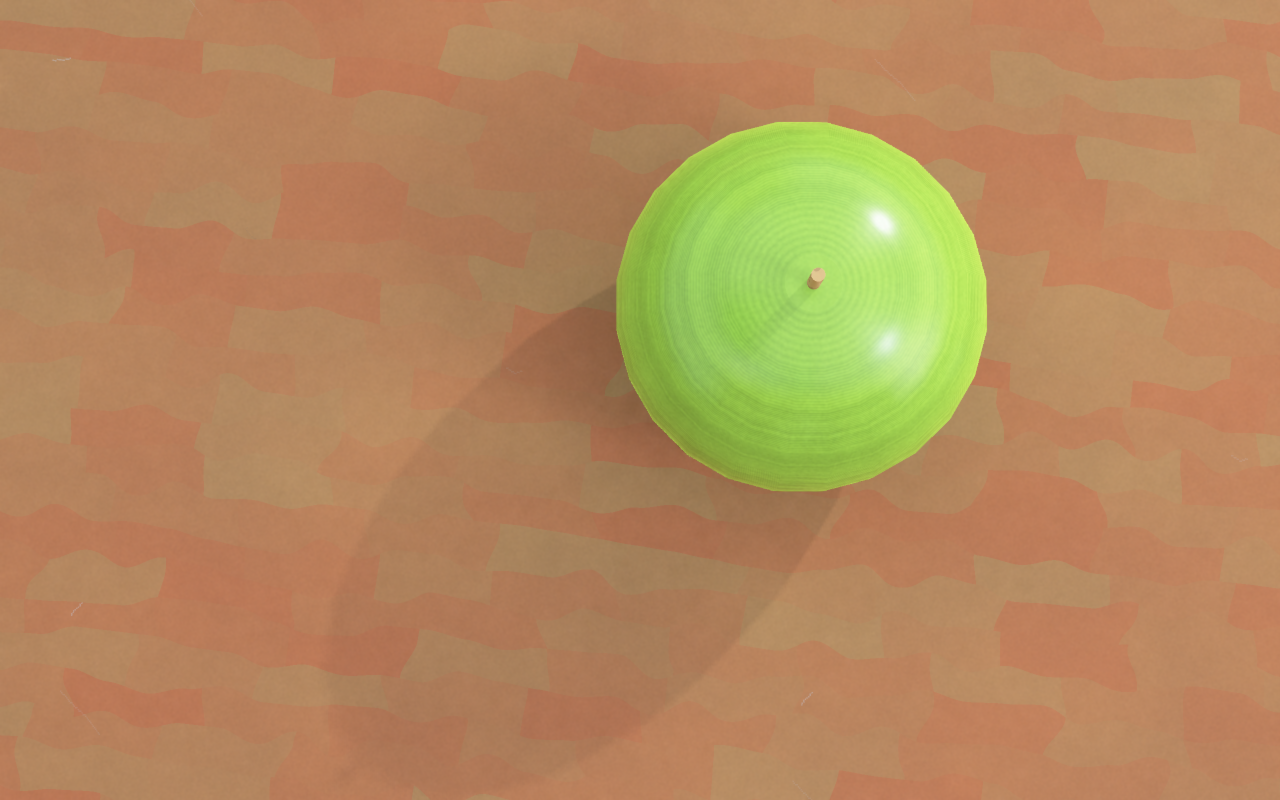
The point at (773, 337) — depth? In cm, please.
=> 37.7
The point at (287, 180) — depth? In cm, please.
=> 44.6
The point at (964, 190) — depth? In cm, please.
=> 44.6
